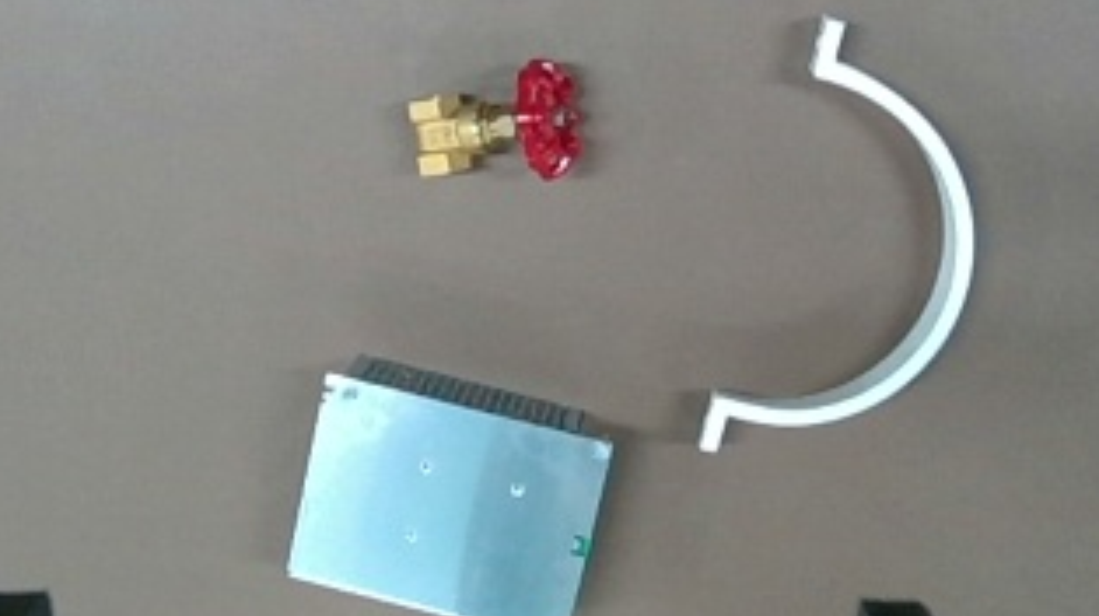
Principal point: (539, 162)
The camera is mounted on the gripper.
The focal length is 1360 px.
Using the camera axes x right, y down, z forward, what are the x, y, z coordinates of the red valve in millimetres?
(3, -17, 572)
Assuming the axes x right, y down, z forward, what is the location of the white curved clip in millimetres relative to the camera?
(141, 102, 597)
